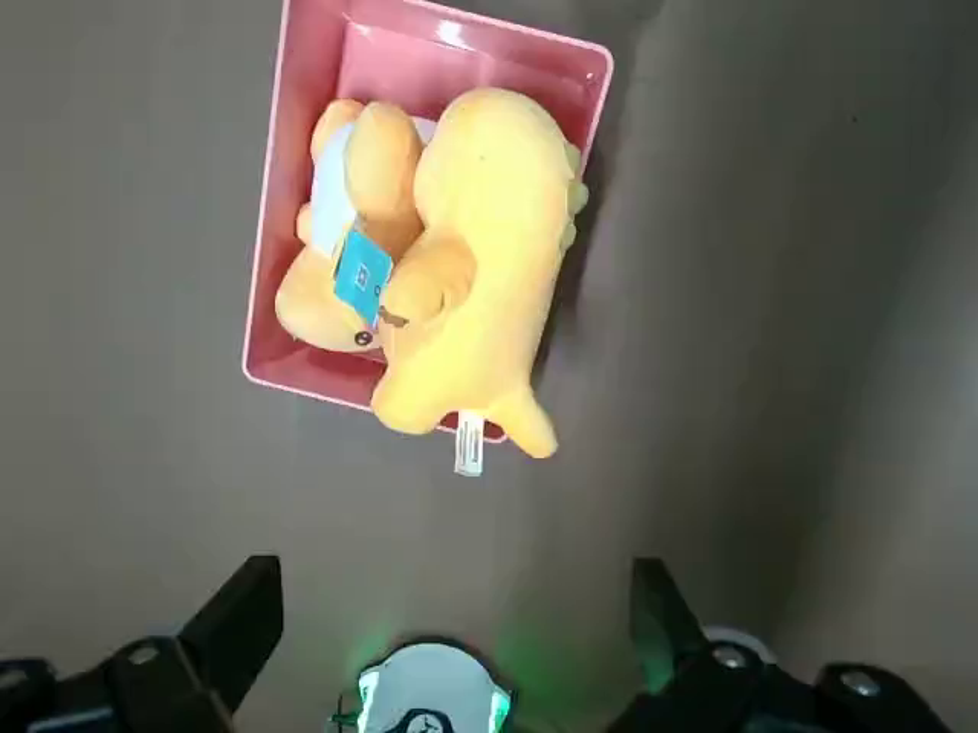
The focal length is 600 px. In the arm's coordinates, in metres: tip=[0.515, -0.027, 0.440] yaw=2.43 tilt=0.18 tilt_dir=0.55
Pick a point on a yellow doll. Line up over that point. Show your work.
Yellow doll: at (500, 194)
Where the gripper would land: (506, 335)
Error right in the image ≈ -0.004 m
Error up in the image ≈ 0.095 m
Image right, in the arm's axes = (cos(yaw), sin(yaw)) = (cos(2.43), sin(2.43)) = (-0.757, 0.653)
Image up, in the arm's axes = (-sin(yaw), cos(yaw)) = (-0.653, -0.757)
Move = error right × image right + error up × image up = -0.004 × (-0.757, 0.653) + 0.095 × (-0.653, -0.757) = (-0.059, -0.075) m
Goal = tip + move = (0.515, -0.027) + (-0.059, -0.075) = (0.456, -0.102) m
Length of the move = √((-0.059)² + (-0.075)²) = 0.095 m
Lined up before moving (within 0.02 m)? 0.095 ≥ 0.02, so no
